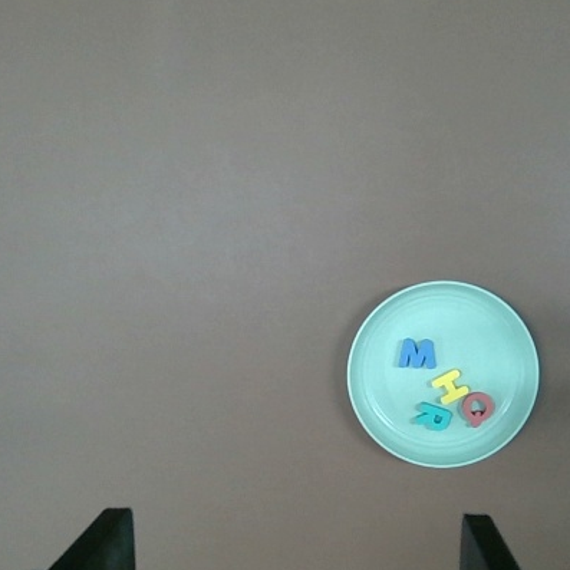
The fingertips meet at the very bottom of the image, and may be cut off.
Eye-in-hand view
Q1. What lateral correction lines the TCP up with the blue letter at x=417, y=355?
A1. right by 3.9 inches

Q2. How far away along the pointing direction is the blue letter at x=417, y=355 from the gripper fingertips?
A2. 17.3 inches

